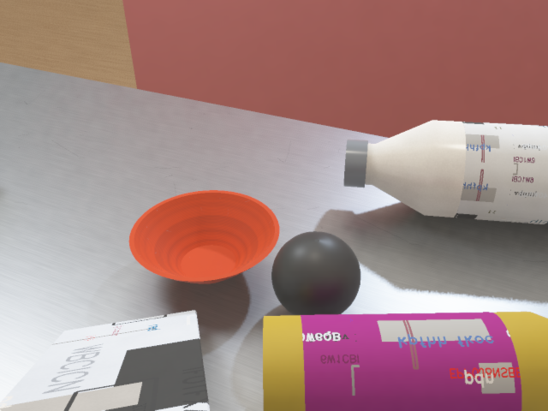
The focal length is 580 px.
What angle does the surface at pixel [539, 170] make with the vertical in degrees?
35°
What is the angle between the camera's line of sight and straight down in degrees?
55°
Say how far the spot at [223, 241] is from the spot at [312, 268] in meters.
0.088 metres
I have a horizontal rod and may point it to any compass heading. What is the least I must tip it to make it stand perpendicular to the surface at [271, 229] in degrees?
45°
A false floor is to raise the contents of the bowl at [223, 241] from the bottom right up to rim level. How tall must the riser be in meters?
0.022 metres
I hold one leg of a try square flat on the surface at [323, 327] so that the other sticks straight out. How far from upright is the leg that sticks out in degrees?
10°
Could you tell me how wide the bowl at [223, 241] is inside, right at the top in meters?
0.077 metres
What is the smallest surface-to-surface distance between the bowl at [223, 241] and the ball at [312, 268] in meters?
0.005 metres
